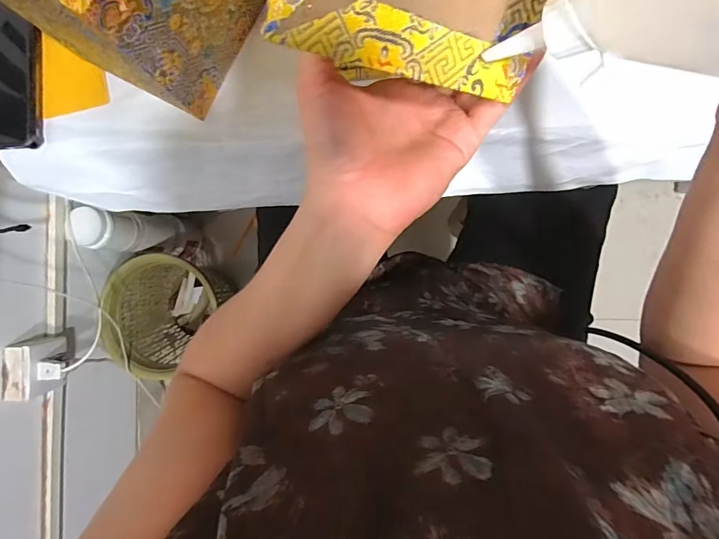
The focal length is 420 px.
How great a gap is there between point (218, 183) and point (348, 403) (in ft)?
0.973

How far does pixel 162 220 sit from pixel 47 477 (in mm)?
535

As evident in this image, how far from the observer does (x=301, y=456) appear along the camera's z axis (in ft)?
0.682

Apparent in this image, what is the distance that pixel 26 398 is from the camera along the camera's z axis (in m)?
0.662

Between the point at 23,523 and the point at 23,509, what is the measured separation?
0.89 inches

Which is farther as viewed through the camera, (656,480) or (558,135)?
(558,135)

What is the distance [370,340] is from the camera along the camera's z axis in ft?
0.906

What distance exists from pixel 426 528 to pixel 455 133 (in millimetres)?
191

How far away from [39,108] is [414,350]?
437 millimetres

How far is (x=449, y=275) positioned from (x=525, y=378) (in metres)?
0.264

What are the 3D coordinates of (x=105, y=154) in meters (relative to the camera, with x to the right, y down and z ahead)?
(-0.267, -0.120, 0.421)

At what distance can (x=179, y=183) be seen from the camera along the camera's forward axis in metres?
0.443

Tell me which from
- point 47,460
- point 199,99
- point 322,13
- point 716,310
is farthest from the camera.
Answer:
point 47,460

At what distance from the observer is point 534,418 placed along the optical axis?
0.757 ft

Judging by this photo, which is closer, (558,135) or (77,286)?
(558,135)

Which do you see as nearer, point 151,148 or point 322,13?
point 322,13

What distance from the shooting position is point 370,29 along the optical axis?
0.168 m

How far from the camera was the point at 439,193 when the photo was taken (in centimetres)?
23.1

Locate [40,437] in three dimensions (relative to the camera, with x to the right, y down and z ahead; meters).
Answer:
(-0.572, 0.300, 0.727)

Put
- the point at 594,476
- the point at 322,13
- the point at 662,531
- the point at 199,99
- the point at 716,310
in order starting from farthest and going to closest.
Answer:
the point at 199,99 → the point at 716,310 → the point at 594,476 → the point at 662,531 → the point at 322,13

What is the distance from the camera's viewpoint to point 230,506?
0.587 ft

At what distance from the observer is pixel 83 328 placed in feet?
2.748

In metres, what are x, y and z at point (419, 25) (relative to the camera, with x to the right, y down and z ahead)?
(0.024, -0.102, 0.174)
